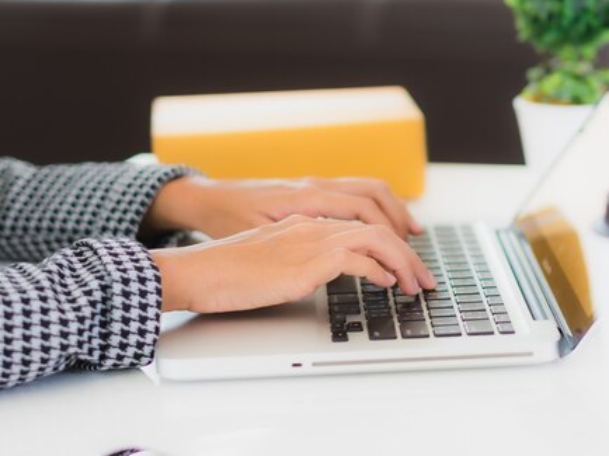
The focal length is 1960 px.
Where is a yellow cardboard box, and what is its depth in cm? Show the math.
Pixel: (295, 135)
Edges: (152, 129), (424, 141)
Size in the image = √((424 − 152)² + (141 − 129)²) = 272 px
Actual size ≈ 22.4 cm
Distance from the camera = focal length × actual size / size in the image = 1960 × 22.4 / 272 = 161.4 cm
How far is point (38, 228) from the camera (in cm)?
141.9
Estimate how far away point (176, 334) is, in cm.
118.4
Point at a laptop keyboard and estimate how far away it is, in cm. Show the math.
Pixel: (428, 307)
Edges: (330, 316), (493, 279)
Size in the image = √((493 − 330)² + (316 − 279)²) = 167 px
Actual size ≈ 10.5 cm
Distance from the camera = focal length × actual size / size in the image = 1960 × 10.5 / 167 = 123.2 cm
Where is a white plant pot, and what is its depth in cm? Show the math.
Pixel: (546, 129)
Edges: (525, 162), (570, 105)
Size in the image = √((570 − 525)² + (162 − 105)²) = 73 px
Actual size ≈ 5.9 cm
Distance from the camera = focal length × actual size / size in the image = 1960 × 5.9 / 73 = 158.4 cm
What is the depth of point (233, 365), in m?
1.140
